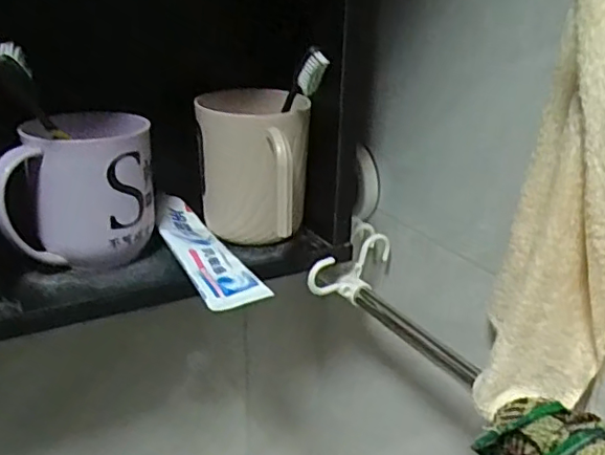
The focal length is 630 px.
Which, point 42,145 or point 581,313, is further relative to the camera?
point 42,145

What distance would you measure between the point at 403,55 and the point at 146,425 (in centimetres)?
44.5

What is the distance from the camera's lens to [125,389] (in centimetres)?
62.5

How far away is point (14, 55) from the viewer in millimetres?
344

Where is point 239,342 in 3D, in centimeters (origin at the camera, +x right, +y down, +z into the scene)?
(-6.4, 11.6, 63.9)

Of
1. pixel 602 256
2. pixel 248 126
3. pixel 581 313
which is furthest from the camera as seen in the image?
pixel 248 126

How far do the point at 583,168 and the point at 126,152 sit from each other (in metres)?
0.275

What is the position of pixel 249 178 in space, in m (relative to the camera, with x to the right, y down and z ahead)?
(-0.038, -0.035, 0.457)

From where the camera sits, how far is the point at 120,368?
24.10 inches

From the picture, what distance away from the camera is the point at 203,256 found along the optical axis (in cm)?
44.3

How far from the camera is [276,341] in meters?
0.659

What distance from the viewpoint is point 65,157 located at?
39.9cm

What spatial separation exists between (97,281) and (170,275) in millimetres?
48

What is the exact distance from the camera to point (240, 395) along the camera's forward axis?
2.193 feet

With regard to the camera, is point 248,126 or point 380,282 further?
point 380,282

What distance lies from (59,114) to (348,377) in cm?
45.0

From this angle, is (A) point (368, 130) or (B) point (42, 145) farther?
(A) point (368, 130)

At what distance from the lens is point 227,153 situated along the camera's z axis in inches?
17.88

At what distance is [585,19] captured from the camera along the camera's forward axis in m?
0.287

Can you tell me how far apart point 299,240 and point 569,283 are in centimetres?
22.2

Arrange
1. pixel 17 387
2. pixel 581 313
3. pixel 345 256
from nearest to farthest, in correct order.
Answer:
pixel 581 313 → pixel 345 256 → pixel 17 387

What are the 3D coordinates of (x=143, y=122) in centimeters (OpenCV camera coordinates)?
(-10.9, -7.2, 43.5)

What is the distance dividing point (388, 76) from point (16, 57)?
0.285m
